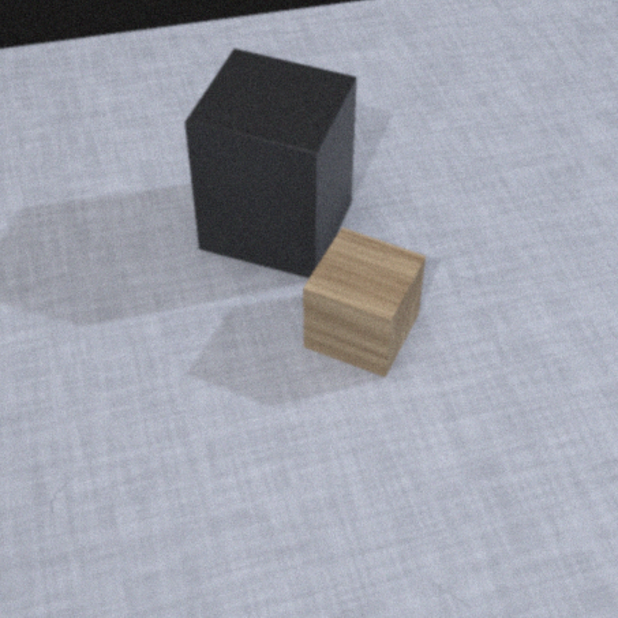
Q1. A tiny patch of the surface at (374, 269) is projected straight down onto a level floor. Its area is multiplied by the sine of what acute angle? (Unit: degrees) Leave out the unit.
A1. 90

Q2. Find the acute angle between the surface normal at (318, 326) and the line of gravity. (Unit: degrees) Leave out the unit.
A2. 90

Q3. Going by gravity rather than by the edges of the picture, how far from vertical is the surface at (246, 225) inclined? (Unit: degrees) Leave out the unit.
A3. 0

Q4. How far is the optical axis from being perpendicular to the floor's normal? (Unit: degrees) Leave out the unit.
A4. 50

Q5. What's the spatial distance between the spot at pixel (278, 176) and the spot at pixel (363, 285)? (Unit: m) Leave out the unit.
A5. 0.04

